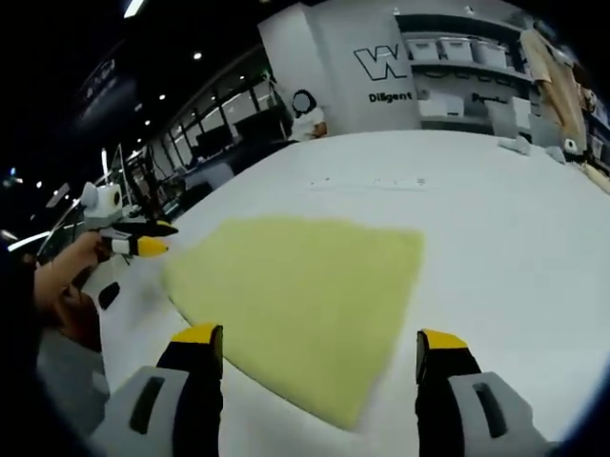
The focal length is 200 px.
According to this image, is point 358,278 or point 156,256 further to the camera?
point 156,256

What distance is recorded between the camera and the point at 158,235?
273 millimetres

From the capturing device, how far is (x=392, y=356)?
0.414 ft

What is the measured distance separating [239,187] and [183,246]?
0.300m

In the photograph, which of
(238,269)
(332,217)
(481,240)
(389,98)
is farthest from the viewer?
(389,98)

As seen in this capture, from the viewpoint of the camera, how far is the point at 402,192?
1.017 feet

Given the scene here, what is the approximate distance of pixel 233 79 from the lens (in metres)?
2.770

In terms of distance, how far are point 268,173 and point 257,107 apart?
3.402 meters

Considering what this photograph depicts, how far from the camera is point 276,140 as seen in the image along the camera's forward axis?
2.185m

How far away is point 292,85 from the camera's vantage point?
1.940 meters

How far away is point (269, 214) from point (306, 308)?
23.5 cm

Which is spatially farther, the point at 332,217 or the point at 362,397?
the point at 332,217

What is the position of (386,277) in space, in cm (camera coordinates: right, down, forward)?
(6.9, 3.9, 18.7)

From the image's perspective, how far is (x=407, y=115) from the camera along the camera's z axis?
1.887 m

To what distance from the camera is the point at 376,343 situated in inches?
5.47

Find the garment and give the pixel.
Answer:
(300, 286)

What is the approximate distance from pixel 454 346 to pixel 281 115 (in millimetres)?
2676

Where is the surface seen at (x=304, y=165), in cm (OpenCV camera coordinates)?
(-3.5, -22.6, 59.4)
